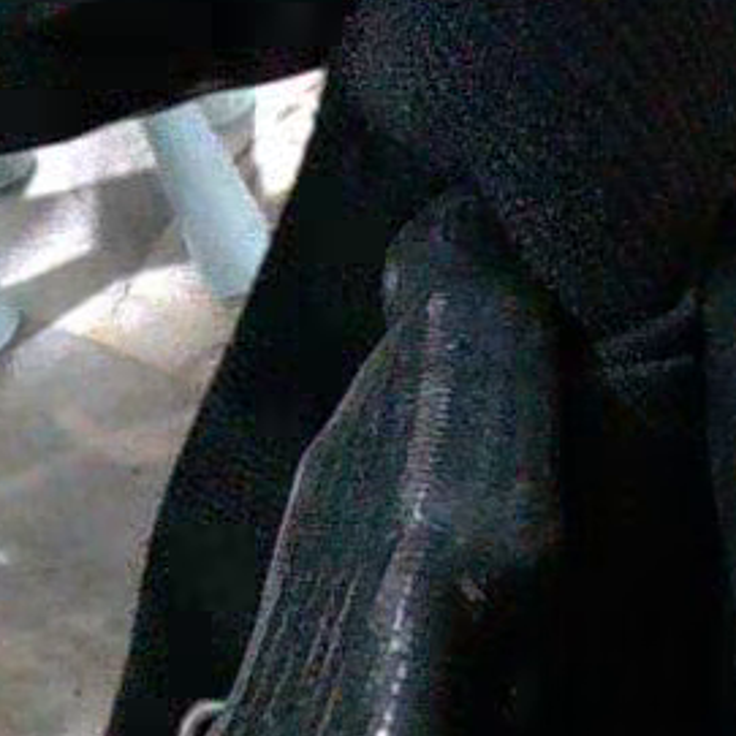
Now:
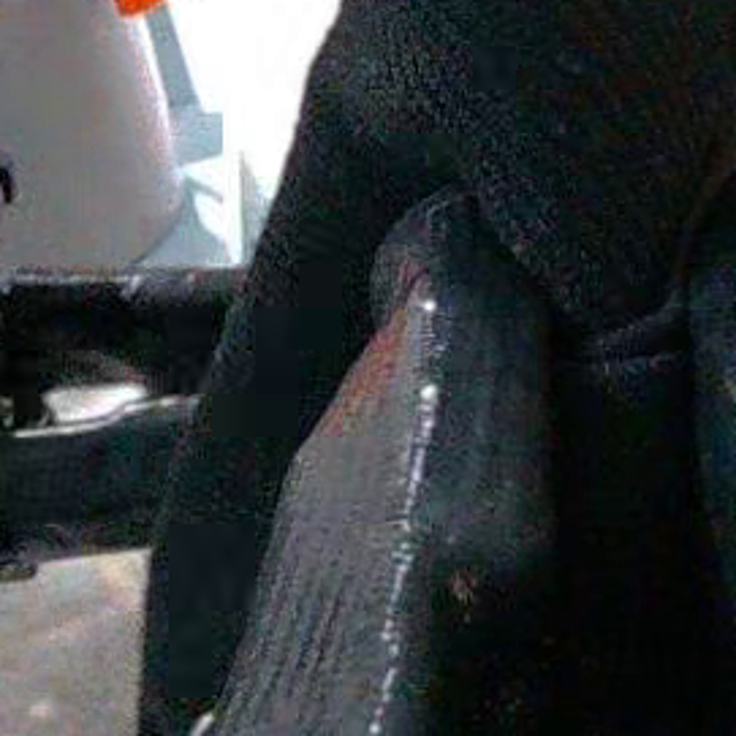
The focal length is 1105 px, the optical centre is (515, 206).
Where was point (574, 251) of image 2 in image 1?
moved
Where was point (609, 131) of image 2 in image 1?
moved
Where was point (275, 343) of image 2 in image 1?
on the gripper
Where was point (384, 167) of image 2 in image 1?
on the gripper
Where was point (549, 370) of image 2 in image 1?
on the gripper
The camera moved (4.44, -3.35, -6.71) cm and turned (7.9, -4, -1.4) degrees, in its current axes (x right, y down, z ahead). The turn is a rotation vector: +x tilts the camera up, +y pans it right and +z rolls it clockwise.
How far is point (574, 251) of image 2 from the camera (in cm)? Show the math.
Match in image 1: it moved, so can't triangulate
Estimated depth: about 7.4 cm
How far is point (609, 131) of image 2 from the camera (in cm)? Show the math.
Match in image 1: it moved, so can't triangulate
Estimated depth: about 7.2 cm
